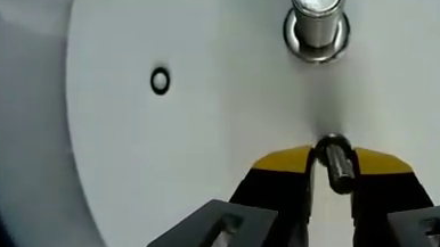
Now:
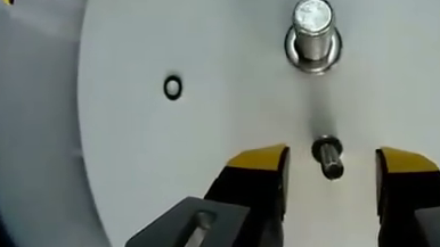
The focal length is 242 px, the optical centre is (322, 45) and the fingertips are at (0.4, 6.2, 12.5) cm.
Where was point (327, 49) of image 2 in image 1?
[333, 34]
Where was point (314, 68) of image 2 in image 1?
[317, 57]
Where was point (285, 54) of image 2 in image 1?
[284, 41]
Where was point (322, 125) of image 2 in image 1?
[327, 122]
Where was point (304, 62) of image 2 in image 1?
[307, 49]
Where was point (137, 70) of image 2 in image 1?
[126, 61]
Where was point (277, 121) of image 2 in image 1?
[277, 118]
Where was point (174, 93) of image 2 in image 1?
[161, 87]
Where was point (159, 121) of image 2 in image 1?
[147, 118]
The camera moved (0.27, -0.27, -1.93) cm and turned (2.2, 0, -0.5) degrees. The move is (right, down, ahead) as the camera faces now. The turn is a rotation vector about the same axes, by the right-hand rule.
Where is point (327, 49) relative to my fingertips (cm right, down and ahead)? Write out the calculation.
In image 1: (333, 34)
Lens distortion: small
With the camera's turn undone = (333, 34) rotated by (-2.2, 0, 0.5) degrees = (333, 43)
Shift in x = 333 - 327 = 6 px, too small to triangulate
Depth by eye ≈ 13.8 cm
Right of the camera = (x - centre x) × depth / focal length = (327 - 322) × 13.8 / 242 = 0.3 cm
Down from the camera = (y - centre y) × depth / focal length = (49 - 45) × 13.8 / 242 = 0.2 cm
Offset = (right, down, depth) - fingertips = (0.3, 0.2, 13.8) - (0.4, 6.2, 12.5) = (-0.1, -6.0, 1.3) cm
Between the fingers? no
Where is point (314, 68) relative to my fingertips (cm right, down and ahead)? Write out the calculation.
In image 1: (317, 57)
Lens distortion: small
With the camera's turn undone = (317, 57) rotated by (-2.2, 0, 0.5) degrees = (317, 66)
Shift in x = 317 - 314 = 3 px, too small to triangulate
Depth by eye ≈ 14.9 cm
Right of the camera = (x - centre x) × depth / focal length = (314 - 322) × 14.9 / 242 = -0.5 cm
Down from the camera = (y - centre y) × depth / focal length = (68 - 45) × 14.9 / 242 = 1.4 cm
Offset = (right, down, depth) - fingertips = (-0.5, 1.4, 14.9) - (0.4, 6.2, 12.5) = (-0.9, -4.8, 2.4) cm
Between the fingers? no
